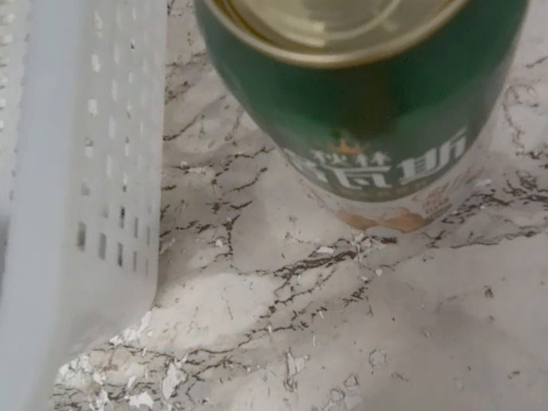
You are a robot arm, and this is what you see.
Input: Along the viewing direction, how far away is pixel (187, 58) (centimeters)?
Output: ~22.6 centimeters
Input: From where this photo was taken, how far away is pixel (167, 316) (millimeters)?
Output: ~202 millimeters
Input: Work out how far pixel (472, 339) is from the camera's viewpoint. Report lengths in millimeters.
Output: ~169 millimeters
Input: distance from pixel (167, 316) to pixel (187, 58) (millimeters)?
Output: ~99 millimeters
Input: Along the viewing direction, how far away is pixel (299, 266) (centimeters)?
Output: ~19.1 centimeters
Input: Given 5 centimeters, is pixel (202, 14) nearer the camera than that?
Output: no
